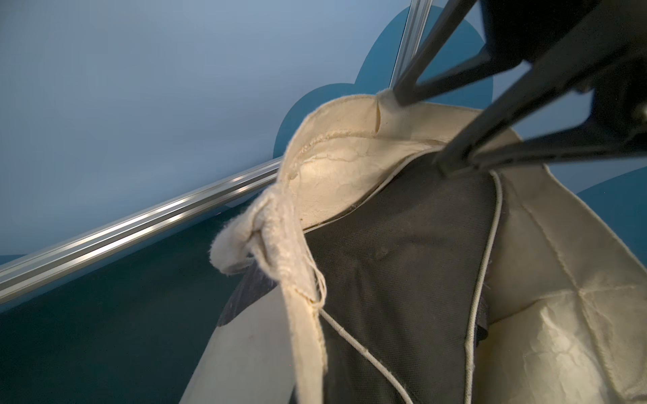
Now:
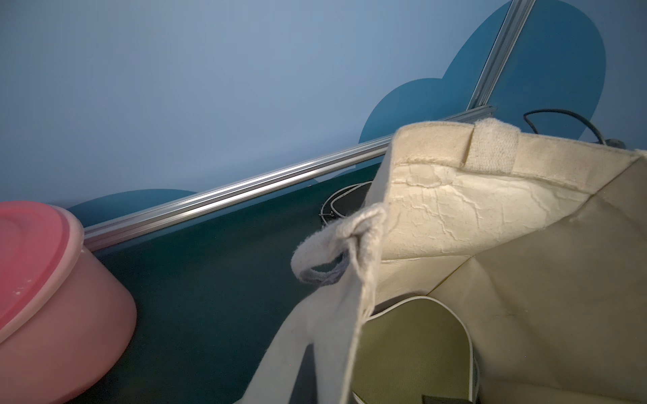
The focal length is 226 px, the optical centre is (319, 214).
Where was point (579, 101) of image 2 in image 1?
[475, 106]
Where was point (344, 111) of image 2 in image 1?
[246, 124]
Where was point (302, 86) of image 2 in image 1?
[176, 93]
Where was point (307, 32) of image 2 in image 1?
[165, 19]
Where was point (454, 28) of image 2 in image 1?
[359, 30]
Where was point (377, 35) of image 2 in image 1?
[272, 30]
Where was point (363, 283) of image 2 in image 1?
moved
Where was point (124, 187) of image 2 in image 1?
out of view
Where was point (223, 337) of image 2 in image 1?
out of view
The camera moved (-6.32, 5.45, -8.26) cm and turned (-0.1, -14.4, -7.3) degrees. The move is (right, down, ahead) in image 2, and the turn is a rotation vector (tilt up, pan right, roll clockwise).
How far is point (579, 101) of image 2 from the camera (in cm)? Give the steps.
In image 1: (475, 106)
Lens distortion: small, but non-square pixels can throw off triangulation
Depth ≈ 51.0 cm
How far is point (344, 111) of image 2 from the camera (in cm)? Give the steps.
In image 1: (246, 124)
Lens distortion: small, but non-square pixels can throw off triangulation
Depth ≈ 52.4 cm
